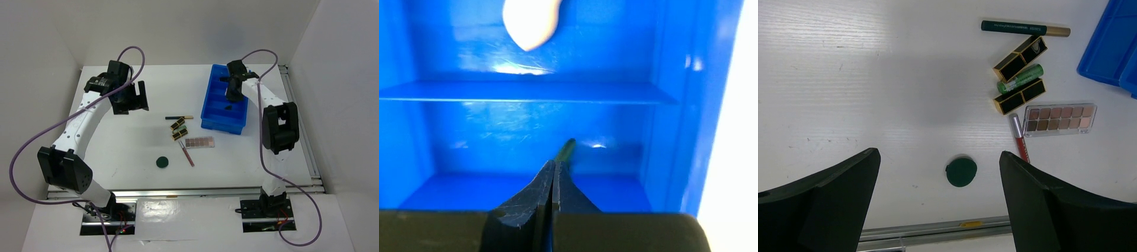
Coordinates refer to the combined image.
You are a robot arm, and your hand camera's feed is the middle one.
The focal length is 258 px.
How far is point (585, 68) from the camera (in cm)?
18.6
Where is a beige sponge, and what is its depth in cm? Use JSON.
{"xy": [530, 8], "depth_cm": 15.4}
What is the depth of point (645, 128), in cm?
19.9
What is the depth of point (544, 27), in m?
0.162
